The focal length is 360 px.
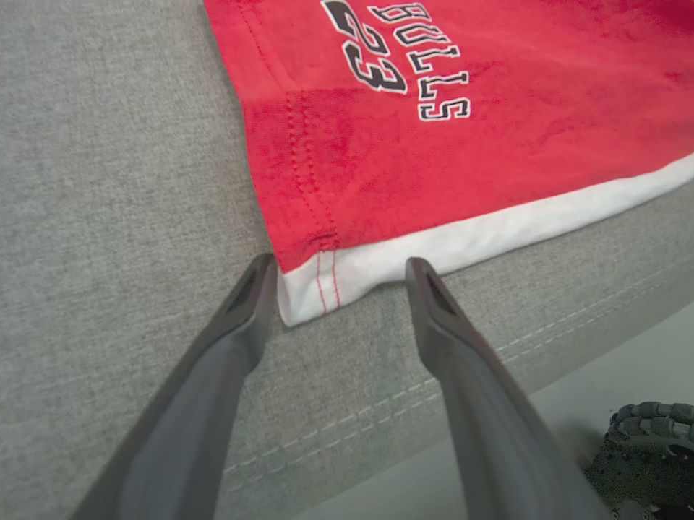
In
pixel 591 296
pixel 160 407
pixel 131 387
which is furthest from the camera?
pixel 591 296

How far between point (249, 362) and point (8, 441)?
0.062 metres

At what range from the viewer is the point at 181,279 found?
0.097 meters

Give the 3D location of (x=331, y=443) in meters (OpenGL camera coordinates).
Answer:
(-0.004, -0.052, -0.100)

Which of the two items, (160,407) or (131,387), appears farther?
(131,387)

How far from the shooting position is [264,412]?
9.6 cm

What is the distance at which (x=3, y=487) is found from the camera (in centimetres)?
7.5

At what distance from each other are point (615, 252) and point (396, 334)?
10.7 cm

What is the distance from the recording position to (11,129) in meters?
0.093

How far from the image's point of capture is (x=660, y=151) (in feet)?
0.537

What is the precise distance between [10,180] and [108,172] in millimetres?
26

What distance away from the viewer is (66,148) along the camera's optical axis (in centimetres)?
9.6

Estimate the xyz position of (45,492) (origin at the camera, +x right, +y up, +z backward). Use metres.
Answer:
(-0.071, -0.055, -0.078)

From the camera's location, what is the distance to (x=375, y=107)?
0.110 meters

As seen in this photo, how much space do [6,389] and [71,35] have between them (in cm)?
11.0

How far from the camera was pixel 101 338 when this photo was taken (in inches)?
3.46

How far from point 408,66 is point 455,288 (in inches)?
3.33

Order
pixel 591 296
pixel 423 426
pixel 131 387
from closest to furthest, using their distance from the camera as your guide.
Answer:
1. pixel 131 387
2. pixel 423 426
3. pixel 591 296

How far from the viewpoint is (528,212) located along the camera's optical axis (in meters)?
0.131

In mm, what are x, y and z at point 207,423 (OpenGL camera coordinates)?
(-25, -29, -62)

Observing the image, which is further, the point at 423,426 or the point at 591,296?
the point at 591,296

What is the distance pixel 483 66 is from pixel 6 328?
17.9cm

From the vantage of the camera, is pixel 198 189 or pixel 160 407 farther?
pixel 198 189
